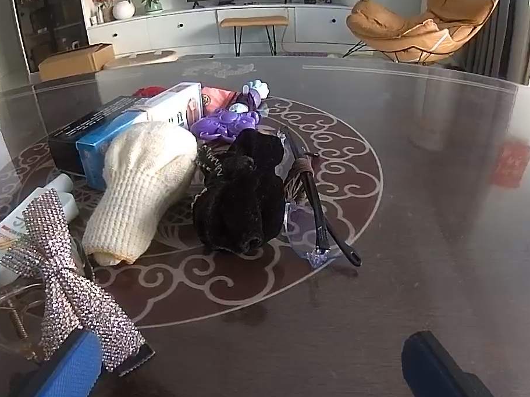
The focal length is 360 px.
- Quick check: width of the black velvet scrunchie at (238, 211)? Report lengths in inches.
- Around 1.8 inches across.
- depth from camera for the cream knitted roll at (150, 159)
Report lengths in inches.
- Estimated at 8.8 inches.
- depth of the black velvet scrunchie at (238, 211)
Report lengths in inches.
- Somewhere near 7.2 inches.
